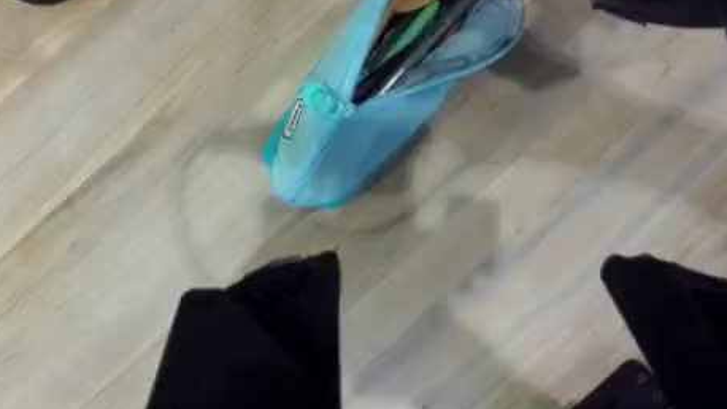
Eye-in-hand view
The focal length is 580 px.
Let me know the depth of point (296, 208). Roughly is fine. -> 49 centimeters
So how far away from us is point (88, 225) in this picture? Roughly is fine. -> 47 centimeters
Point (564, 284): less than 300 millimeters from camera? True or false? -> False
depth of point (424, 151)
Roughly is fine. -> 49 centimeters
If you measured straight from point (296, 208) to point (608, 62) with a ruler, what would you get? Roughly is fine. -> 29 centimeters
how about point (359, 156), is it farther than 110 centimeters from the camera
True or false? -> False
